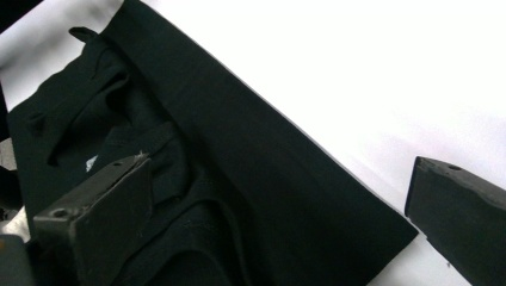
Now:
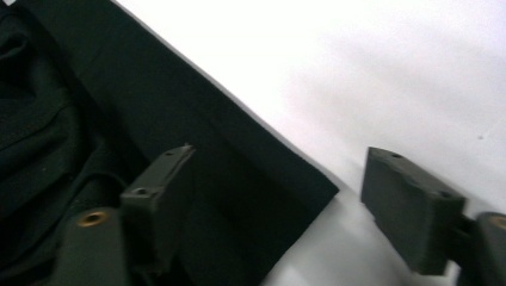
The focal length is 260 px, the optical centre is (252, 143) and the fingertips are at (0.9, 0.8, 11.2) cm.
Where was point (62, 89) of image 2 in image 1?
[170, 123]
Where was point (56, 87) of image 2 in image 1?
[163, 120]
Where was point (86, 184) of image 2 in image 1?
[193, 206]
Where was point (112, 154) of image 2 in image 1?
[213, 182]
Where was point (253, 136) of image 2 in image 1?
[338, 178]
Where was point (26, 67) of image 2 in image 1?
[126, 97]
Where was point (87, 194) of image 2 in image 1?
[197, 216]
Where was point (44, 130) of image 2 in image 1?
[155, 156]
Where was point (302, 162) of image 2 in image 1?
[383, 204]
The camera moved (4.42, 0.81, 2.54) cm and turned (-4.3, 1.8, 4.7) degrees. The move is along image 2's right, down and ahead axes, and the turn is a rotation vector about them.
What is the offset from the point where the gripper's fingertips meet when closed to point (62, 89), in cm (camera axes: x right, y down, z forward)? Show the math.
In image 1: (170, 123)
Lens distortion: small
With the camera's turn undone = (170, 123) rotated by (4.3, -1.8, -4.7) degrees = (158, 110)
Shift in x = 158 - 62 = 96 px
Pixels from centre = 158 - 252 = -94 px
Depth = (focal length * move right - pixels from centre * move ahead) / shift = (260 * 4.42 - (-94) * 2.54) / 96 = (1149.2 - (-238.76)) / 96 = 1387.96 / 96 = 14.5 cm
Right of the camera = (x - centre x) * depth / focal length = (62 - 252) * 14.5 / 260 = -10.6 cm
Down from the camera = (y - centre y) * depth / focal length = (89 - 143) * 14.5 / 260 = -3.0 cm
Offset = (right, down, depth) - fingertips = (-10.6, -3.0, 14.5) - (0.9, 0.8, 11.2) = (-11.5, -3.8, 3.3) cm
If I closed now, would that point be between the fingertips? no
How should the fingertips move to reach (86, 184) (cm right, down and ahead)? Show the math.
In image 1: (193, 206)
Lens distortion: small
With the camera's turn undone = (193, 206) rotated by (4.3, -1.8, -4.7) degrees = (190, 191)
Shift in x = 190 - 86 = 104 px
Pixels from centre = 190 - 252 = -62 px
Depth = (focal length * move right - pixels from centre * move ahead) / shift = (260 * 4.42 - (-62) * 2.54) / 104 = (1149.2 - (-157.48)) / 104 = 1306.68 / 104 = 12.6 cm
Right of the camera = (x - centre x) * depth / focal length = (86 - 252) * 12.6 / 260 = -8.0 cm
Down from the camera = (y - centre y) * depth / focal length = (184 - 143) * 12.6 / 260 = 2.0 cm
Offset = (right, down, depth) - fingertips = (-8.0, 2.0, 12.6) - (0.9, 0.8, 11.2) = (-8.9, 1.2, 1.4) cm
If I closed now, would that point be between the fingertips? no
